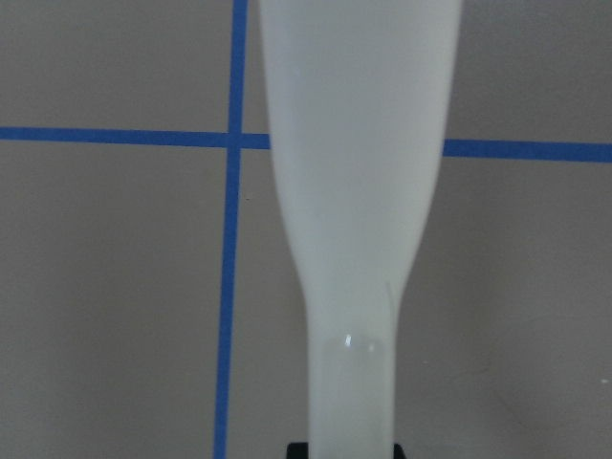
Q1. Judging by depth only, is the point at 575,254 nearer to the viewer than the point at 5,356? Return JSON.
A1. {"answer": true}

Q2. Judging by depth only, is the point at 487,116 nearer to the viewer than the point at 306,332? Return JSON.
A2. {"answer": true}

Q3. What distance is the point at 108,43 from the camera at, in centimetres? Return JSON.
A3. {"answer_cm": 30.9}

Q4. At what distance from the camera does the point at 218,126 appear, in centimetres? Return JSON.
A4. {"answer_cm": 29.5}

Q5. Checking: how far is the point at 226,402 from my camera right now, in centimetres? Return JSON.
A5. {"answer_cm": 32.0}

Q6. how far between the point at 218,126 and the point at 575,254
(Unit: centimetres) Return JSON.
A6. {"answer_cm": 23.0}

